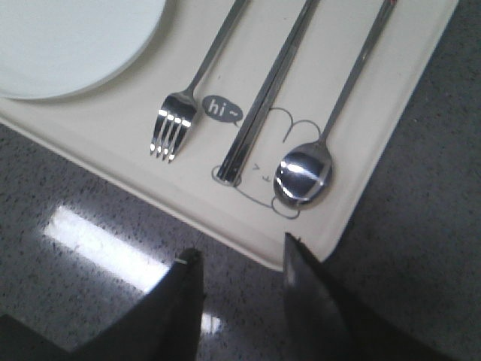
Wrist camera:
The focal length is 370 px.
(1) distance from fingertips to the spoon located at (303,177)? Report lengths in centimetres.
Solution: around 14.1 cm
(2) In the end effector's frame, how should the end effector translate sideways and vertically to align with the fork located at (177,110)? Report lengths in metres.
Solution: 0.046 m left and 0.021 m up
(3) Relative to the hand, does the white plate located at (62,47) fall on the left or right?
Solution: left
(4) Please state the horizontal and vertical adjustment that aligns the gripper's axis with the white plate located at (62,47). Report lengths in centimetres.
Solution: 13.5 cm left and 6.0 cm up
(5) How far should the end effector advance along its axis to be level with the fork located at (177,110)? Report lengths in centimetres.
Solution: around 15.5 cm
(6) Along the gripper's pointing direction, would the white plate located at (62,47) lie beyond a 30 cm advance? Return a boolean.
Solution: false
